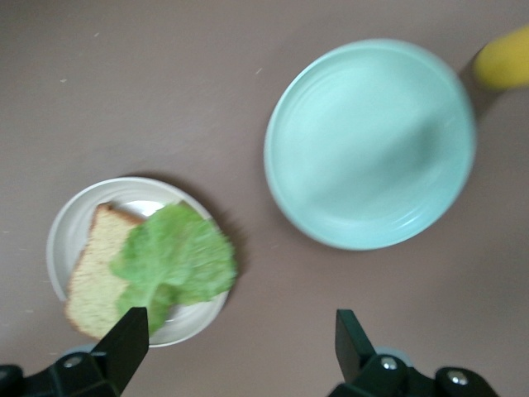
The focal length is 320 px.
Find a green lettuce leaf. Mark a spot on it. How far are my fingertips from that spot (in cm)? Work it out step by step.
Where the fingertips would meet: pixel (245, 316), depth ≈ 16.4 cm
Green lettuce leaf: pixel (175, 258), depth ≈ 32.8 cm
Ahead = object depth − fingertip depth = 32.8 − 16.4 = 16.4 cm
Right of the fingertips ≈ -8.3 cm
Down from the fingertips ≈ 0.0 cm
Total distance = √(ahead² + right² + down²) = √(16.4² + (-8.3)² + 0.0²) = 18.4 cm
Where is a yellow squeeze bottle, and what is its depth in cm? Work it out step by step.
Location: (502, 62)
Edge pixels: (501, 37), (501, 89)
Size in the image = 89 − 37 = 52 px
Physical size ≈ 4.5 cm
Depth = focal length × physical size / size in the image = 320 × 4.5 / 52 = 27.7 cm
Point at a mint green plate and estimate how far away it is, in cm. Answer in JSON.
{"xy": [369, 142], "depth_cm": 32.8}
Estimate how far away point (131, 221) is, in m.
0.342
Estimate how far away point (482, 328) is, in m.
0.376
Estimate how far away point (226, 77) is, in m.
0.326
